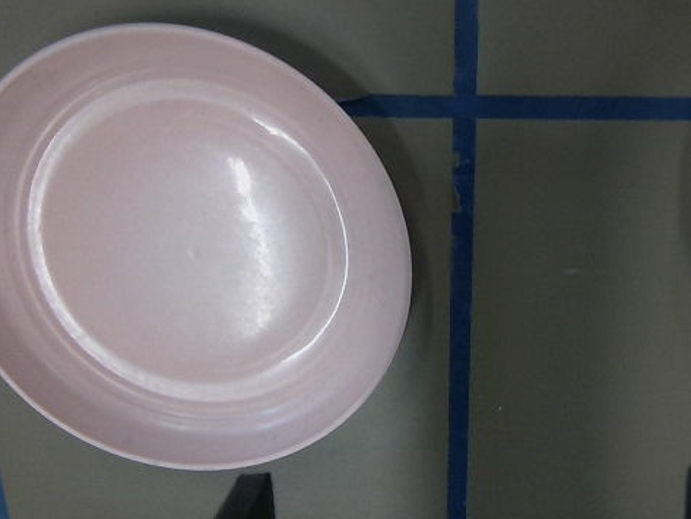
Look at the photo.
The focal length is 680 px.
To center on the pink plate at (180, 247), the arm must translate left.
Along the gripper's pointing direction, the pink plate lies ahead of the fingertips by 124 millimetres.
In this camera frame, the fingers aim at the pink plate once they move up.
